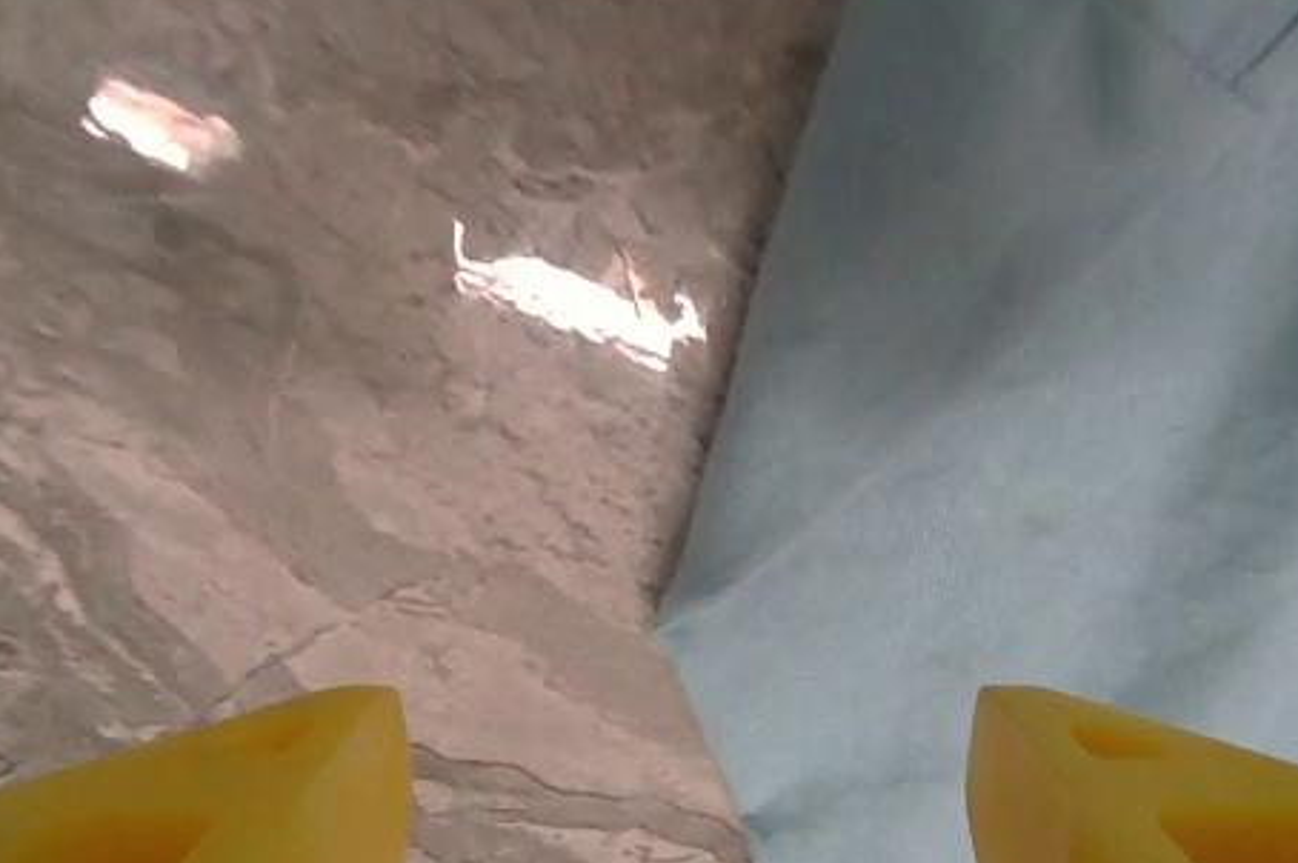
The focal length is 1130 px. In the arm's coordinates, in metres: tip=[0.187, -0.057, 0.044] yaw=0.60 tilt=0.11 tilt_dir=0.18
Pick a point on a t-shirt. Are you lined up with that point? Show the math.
T-shirt: pixel (1173, 358)
Going straight down, the gripper lands at: (654, 494)
Error right in the picture ≈ 0.056 m
Error up in the picture ≈ 0.013 m
Picture right, in the arm's axes = (cos(yaw), sin(yaw)) = (cos(0.60), sin(0.60)) = (0.825, 0.565)
Picture up, in the arm's axes = (-sin(yaw), cos(yaw)) = (-0.565, 0.825)
Move = error right × picture right + error up × picture up = 0.056 × (0.825, 0.565) + 0.013 × (-0.565, 0.825) = (0.039, 0.042) m
Goal = tip + move = (0.187, -0.057) + (0.039, 0.042) = (0.226, -0.015) m
Distance to move = √(0.039² + 0.042²) = 0.057 m
Lined up (within 0.02 m)? 0.057 ≥ 0.02, so no
